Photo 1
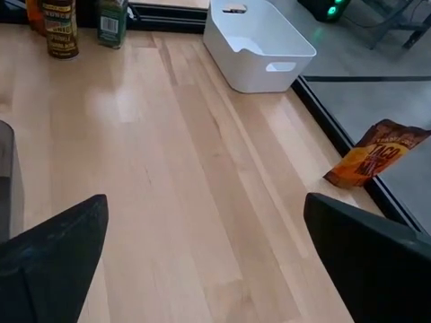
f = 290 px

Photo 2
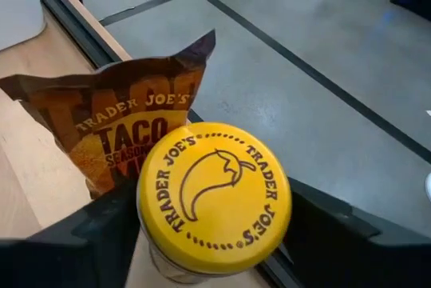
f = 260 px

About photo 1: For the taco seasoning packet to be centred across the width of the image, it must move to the left.
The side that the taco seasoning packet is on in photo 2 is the left.
